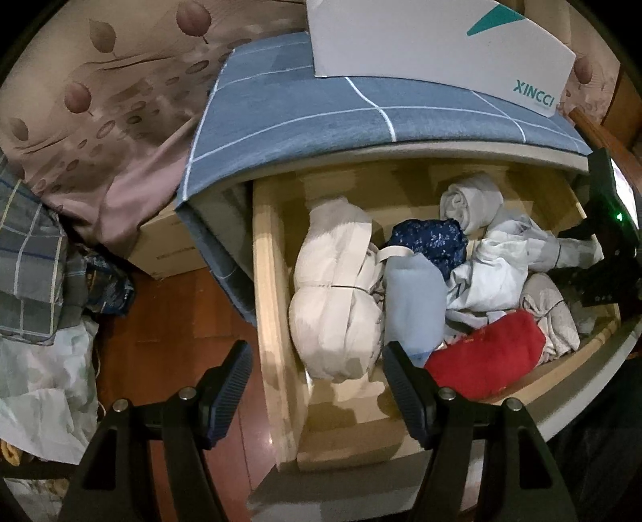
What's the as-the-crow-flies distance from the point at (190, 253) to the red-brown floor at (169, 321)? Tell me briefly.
The distance is about 20.8 cm.
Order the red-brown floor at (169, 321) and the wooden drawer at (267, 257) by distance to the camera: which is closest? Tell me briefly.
It looks like the wooden drawer is nearer.
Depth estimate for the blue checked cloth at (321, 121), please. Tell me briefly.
About 14.2 cm from the camera.
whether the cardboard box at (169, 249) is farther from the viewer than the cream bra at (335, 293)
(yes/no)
Yes
